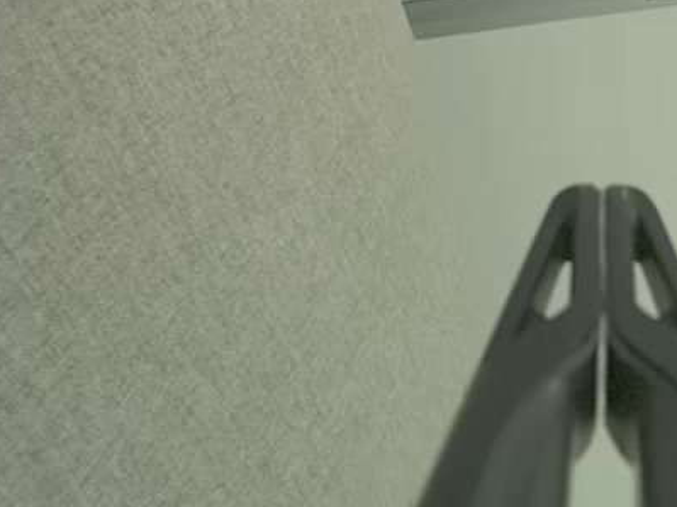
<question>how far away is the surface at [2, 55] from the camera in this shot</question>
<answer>roughly 0.198 meters</answer>
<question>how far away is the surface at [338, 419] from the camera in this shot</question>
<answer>roughly 0.309 meters</answer>
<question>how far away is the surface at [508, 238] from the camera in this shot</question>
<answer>roughly 0.901 meters</answer>
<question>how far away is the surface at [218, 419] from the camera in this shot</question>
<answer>roughly 0.252 meters</answer>
